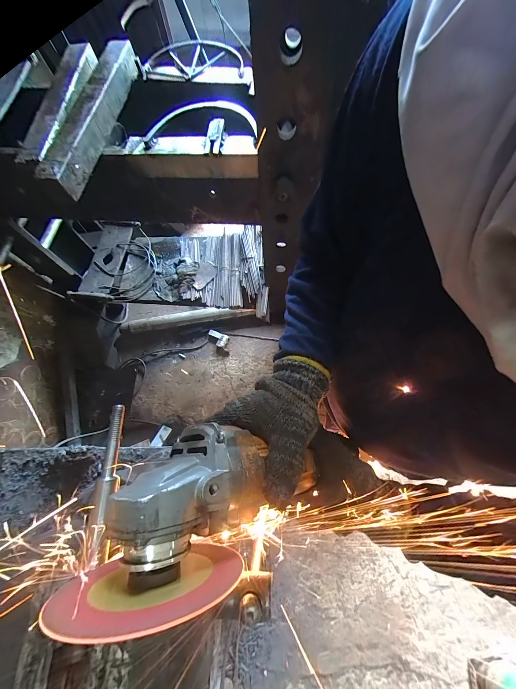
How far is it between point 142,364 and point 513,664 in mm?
1919

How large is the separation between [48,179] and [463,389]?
65.2 cm

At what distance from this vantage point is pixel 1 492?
377mm

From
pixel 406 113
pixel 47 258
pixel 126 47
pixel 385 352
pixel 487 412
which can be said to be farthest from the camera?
pixel 47 258

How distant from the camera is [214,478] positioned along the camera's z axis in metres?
0.164

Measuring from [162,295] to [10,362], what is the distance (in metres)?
0.653

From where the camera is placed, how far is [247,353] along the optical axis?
136.1 centimetres

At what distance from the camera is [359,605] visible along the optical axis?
3.287ft

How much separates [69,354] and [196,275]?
0.726m

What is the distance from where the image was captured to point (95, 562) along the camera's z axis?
167 millimetres

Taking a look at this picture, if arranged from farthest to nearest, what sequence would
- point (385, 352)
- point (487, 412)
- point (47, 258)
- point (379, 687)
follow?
point (379, 687), point (47, 258), point (385, 352), point (487, 412)

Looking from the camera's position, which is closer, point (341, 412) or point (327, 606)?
point (341, 412)

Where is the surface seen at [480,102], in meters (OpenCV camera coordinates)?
(0.110, -0.119, 0.124)

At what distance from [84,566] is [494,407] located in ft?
1.031

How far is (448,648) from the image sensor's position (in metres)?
0.934

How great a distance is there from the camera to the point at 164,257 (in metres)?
1.102

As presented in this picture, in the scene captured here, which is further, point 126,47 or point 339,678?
point 339,678

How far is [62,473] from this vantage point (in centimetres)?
37.7

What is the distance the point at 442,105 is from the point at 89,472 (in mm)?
528

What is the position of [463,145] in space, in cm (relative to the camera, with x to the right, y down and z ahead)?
(10.8, -10.4, 13.3)

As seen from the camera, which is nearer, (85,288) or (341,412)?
(341,412)

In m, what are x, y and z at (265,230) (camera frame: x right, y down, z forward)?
(0.020, -0.290, 0.645)

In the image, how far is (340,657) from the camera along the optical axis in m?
0.950
